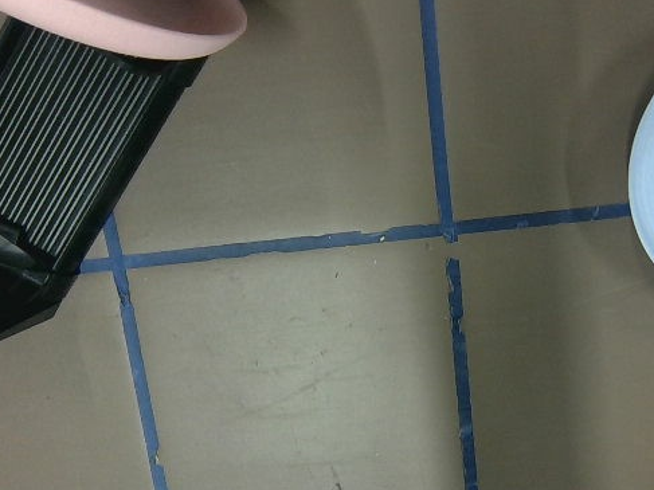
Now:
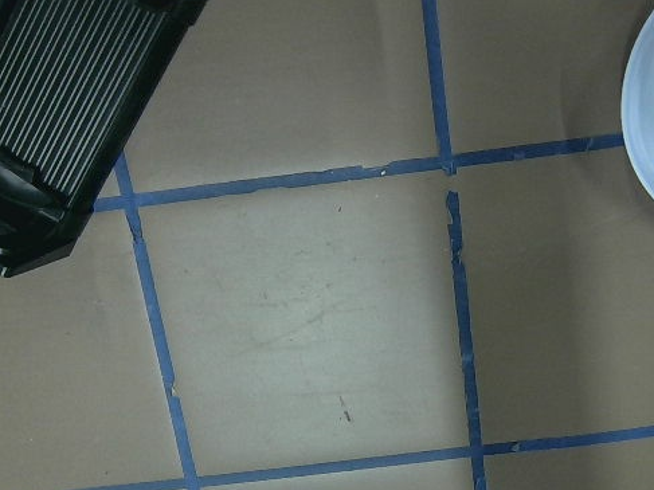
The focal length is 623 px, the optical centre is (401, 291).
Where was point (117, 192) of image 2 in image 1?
[105, 254]
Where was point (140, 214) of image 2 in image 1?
[128, 276]
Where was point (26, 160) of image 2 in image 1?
[11, 220]
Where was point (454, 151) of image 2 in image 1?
[456, 218]
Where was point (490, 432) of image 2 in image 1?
out of view
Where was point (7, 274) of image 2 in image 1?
out of view
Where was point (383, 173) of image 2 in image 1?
[382, 239]
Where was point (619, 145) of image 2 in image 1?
[626, 215]
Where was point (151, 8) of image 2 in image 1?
[145, 72]
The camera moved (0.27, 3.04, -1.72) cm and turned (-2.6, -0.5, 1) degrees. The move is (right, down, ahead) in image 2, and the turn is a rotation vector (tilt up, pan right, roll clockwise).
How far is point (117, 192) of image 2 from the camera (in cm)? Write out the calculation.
Match in image 1: (105, 254)
Lens distortion: small
Corrected for the turn = (105, 254) rotated by (2.6, 0.5, -1) degrees = (110, 231)
Parallax in y = 231 - 192 = 39 px
Pixels from centre = 231 - 291 = -60 px
Depth = (focal length * move down - pixels from centre * move ahead) / parallax = (623 * 3.04 - (-60) * (-1.72)) / 39 = (1893.92 - 103.2) / 39 = 1790.72 / 39 = 45.9 cm
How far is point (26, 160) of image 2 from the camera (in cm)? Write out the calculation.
Match in image 1: (11, 220)
Lens distortion: small
Corrected for the turn = (11, 220) rotated by (2.6, 0.5, -1) degrees = (15, 198)
Parallax in y = 198 - 160 = 38 px
Pixels from centre = 198 - 291 = -93 px
Depth = (focal length * move down - pixels from centre * move ahead) / parallax = (623 * 3.04 - (-93) * (-1.72)) / 38 = (1893.92 - 159.96) / 38 = 1733.96 / 38 = 45.6 cm
